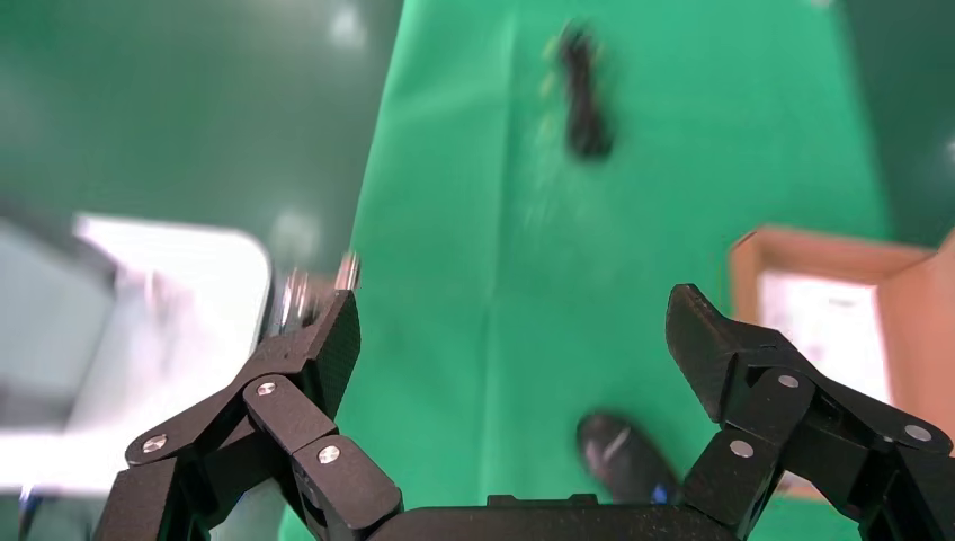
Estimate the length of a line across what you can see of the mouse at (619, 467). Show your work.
True span: about 5.8 cm
Edges: (600, 484), (651, 441)
Span in pixels = sqrt((651 - 600)^2 + (484 - 441)^2) = 67 px
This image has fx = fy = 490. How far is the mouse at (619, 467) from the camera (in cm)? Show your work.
Depth = focal length * true span / span in pixels = 490 * 5.8 / 67 = 42.4 cm
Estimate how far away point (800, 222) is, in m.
0.57
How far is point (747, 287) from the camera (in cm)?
49.7
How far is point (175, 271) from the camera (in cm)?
46.5
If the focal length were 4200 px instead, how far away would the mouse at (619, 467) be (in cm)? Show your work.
Depth = focal length * true span / span in pixels = 4200 * 5.8 / 67 = 363.6 cm
